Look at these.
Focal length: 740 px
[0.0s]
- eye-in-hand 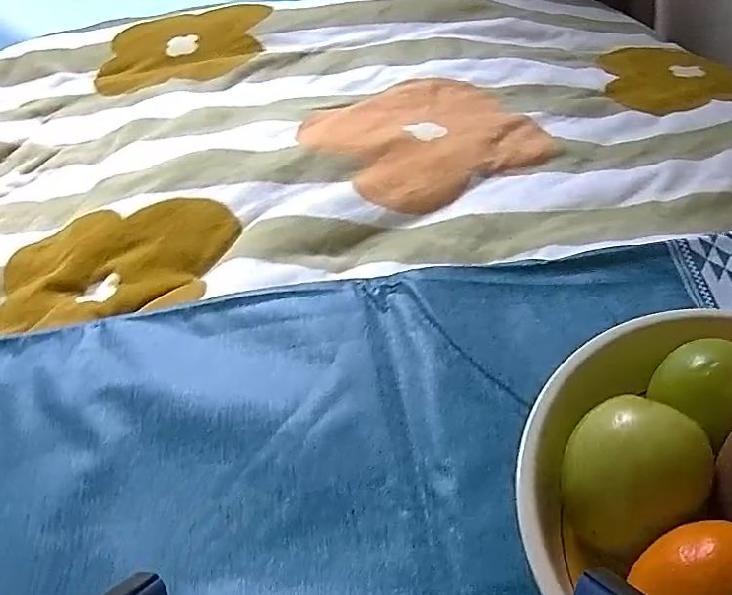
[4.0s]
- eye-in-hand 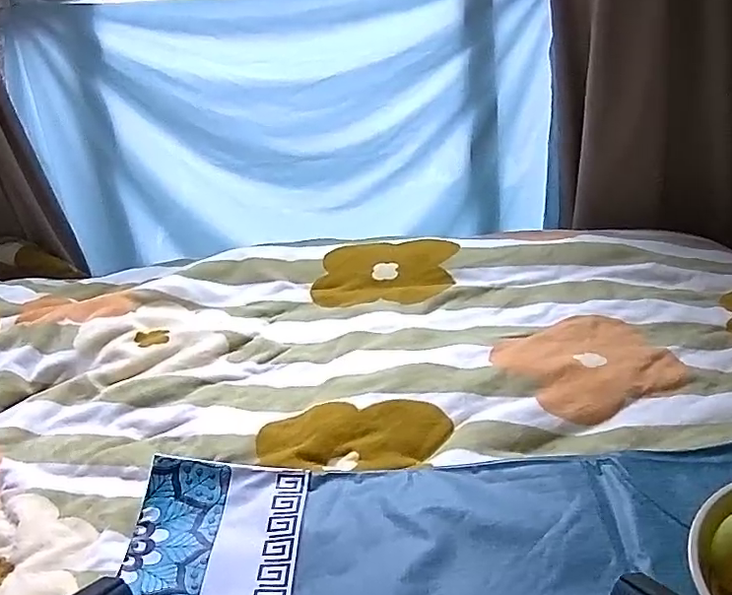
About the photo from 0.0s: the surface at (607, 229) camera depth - 72.7 cm.
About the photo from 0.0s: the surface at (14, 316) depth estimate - 68.8 cm.
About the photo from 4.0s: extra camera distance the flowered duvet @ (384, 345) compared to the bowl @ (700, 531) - 73.4 cm.
